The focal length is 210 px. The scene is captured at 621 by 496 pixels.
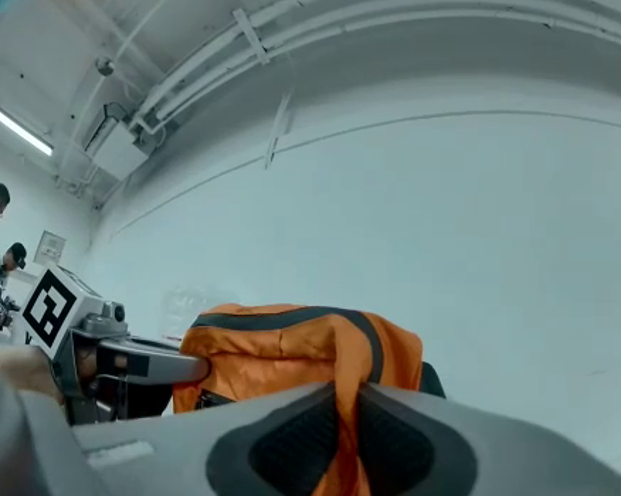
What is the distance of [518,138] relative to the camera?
60.9cm

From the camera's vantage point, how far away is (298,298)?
744mm

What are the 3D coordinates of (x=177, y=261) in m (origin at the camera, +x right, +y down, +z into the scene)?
(-0.801, 0.063, 1.225)

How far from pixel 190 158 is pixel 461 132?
2.05 m

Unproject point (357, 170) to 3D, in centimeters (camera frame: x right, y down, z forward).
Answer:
(19.3, -33.0, 87.8)

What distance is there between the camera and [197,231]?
1.24 metres

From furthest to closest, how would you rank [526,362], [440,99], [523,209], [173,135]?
[173,135] > [440,99] > [523,209] > [526,362]

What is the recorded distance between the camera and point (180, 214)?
1456mm

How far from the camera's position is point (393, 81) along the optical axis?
1.11 metres

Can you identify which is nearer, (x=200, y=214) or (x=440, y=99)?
(x=440, y=99)

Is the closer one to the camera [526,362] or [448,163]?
[526,362]

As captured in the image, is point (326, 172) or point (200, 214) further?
point (200, 214)

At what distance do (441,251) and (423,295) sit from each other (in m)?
0.15

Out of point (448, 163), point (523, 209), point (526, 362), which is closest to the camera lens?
point (526, 362)

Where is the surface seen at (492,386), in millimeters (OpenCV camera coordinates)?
(465, 352, 360)

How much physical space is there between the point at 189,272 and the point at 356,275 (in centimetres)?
92.4

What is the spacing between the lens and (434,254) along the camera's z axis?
0.59 metres

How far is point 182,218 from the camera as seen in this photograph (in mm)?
1418

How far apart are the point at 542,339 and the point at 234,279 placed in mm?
1122

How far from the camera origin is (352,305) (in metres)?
0.64

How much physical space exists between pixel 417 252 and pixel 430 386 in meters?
0.40

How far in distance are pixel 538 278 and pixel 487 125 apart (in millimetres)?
710

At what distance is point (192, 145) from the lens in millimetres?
1948
